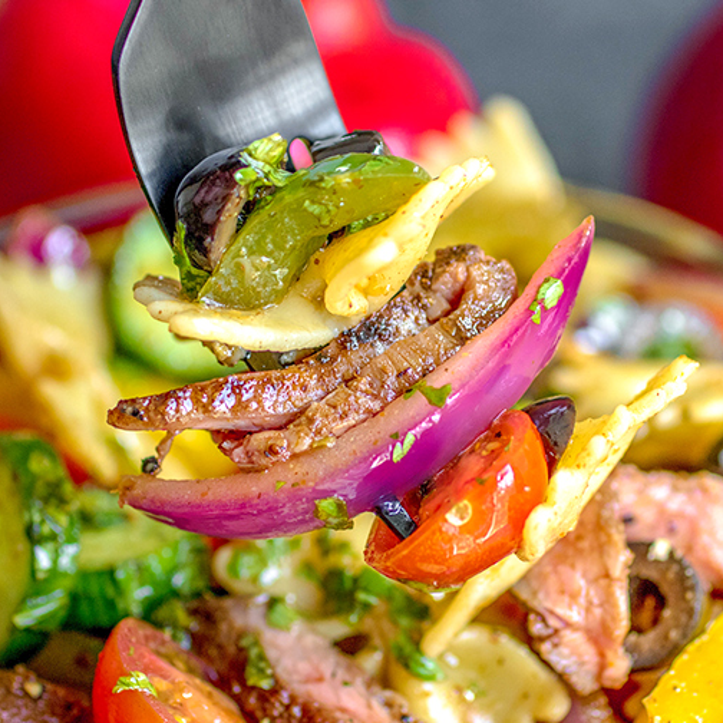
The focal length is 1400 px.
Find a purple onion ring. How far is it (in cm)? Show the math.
Location: (380, 433)
Edge pixels: (182, 528), (587, 261)
Span in pixels = √((587 - 182)² + (528 - 261)²) = 485 px
True span ≈ 5.2 cm
Depth = focal length · true span / span in pixels = 1400 · 5.2 / 485 = 15.0 cm
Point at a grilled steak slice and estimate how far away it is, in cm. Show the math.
Location: (297, 377)
Edge pixels: (116, 426), (461, 291)
Span in pixels = √((461 - 116)² + (426 - 291)²) = 370 px
True span ≈ 4.0 cm
Depth = focal length · true span / span in pixels = 1400 · 4.0 / 370 = 15.1 cm
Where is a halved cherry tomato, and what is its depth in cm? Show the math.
Location: (468, 508)
Edge pixels: (395, 578), (541, 438)
Span in pixels = √((541 - 395)² + (578 - 438)²) = 202 px
True span ≈ 2.2 cm
Depth = focal length · true span / span in pixels = 1400 · 2.2 / 202 = 15.2 cm
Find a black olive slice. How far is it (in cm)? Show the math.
Location: (662, 604)
Edge pixels: (656, 666), (666, 542)
Span in pixels = √((666 - 656)² + (666 - 542)²) = 124 px
True span ≈ 1.6 cm
Depth = focal length · true span / span in pixels = 1400 · 1.6 / 124 = 18.1 cm
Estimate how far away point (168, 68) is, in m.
0.15
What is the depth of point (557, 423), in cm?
15.9
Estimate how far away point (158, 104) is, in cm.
15.5
